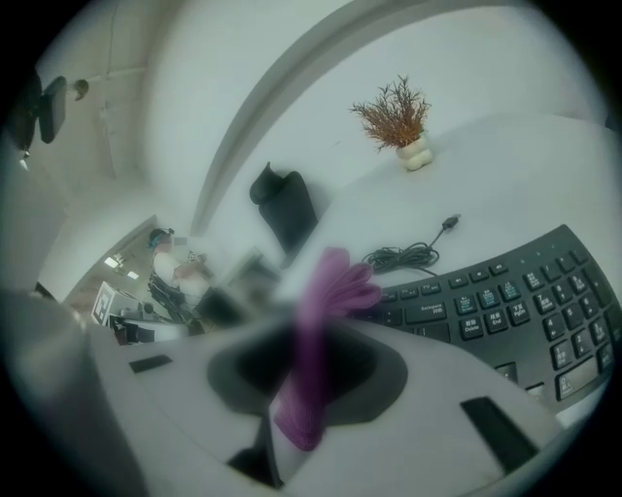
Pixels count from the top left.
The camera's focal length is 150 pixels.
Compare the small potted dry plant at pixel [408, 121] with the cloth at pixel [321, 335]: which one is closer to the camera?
cloth

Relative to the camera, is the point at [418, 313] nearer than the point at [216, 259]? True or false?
True

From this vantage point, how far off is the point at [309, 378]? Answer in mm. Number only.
82

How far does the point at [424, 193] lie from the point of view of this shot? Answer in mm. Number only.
251

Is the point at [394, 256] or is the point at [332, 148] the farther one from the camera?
point at [332, 148]

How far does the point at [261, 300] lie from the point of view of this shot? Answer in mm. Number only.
2216

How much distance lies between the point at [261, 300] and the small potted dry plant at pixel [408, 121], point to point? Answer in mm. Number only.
2516

